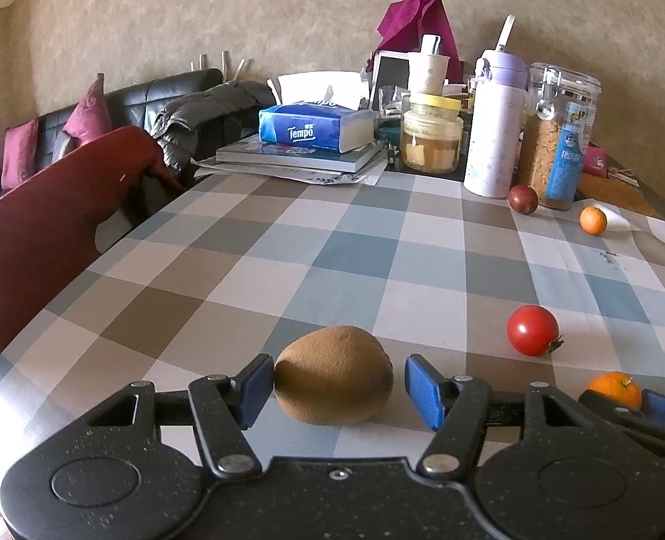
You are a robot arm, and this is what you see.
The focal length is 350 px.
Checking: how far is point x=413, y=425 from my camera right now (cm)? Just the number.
16.8
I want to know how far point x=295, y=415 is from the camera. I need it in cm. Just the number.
15.5
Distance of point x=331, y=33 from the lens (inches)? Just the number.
51.2
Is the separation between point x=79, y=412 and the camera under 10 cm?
no
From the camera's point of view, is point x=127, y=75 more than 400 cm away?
no
